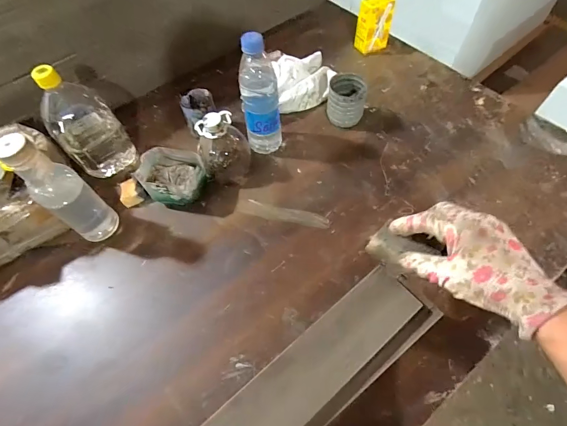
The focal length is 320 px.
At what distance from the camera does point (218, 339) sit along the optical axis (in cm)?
46.6

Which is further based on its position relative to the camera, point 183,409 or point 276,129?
point 276,129

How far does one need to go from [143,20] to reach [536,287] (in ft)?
2.475

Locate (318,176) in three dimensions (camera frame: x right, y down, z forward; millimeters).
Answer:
(63, -66, 587)

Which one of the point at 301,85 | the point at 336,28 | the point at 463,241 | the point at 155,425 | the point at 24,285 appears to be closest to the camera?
the point at 463,241

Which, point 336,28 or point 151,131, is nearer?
point 151,131

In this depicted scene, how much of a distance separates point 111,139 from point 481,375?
132.4 centimetres

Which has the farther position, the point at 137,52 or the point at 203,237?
the point at 137,52

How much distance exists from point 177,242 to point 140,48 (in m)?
0.421

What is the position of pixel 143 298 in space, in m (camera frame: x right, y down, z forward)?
(-0.213, 0.130, 0.488)

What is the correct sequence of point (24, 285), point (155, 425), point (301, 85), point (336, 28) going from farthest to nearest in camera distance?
point (336, 28) → point (301, 85) → point (24, 285) → point (155, 425)

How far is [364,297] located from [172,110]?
594mm

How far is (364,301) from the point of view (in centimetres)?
35.7

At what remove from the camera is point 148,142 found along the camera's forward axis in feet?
2.152

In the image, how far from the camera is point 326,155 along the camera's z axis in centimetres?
61.2

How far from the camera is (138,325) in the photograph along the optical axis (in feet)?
1.536

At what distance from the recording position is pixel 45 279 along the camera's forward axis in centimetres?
52.3

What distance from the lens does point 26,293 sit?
0.514 meters

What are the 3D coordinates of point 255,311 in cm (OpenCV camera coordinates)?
(-4.2, 14.7, 48.2)

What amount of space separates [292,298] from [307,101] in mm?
399

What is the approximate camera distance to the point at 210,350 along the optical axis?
0.459 meters

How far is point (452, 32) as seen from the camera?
4.061ft

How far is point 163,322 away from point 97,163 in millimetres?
326
